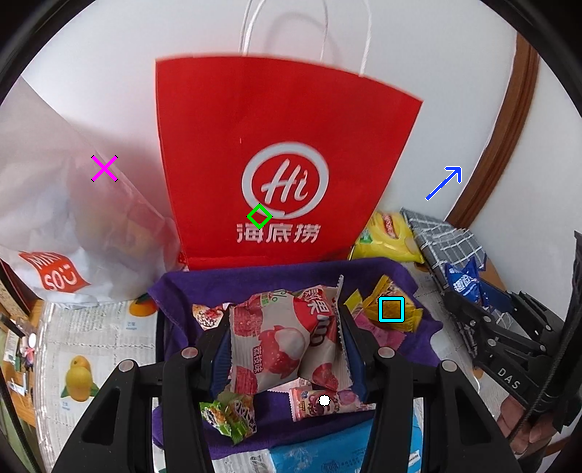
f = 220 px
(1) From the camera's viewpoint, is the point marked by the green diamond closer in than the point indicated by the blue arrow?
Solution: yes
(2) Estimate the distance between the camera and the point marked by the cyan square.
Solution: 22.8 cm
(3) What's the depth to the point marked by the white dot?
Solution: 19.0 cm
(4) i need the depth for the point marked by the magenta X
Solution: 16.0 cm
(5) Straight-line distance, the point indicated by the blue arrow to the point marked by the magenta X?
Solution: 68.5 cm
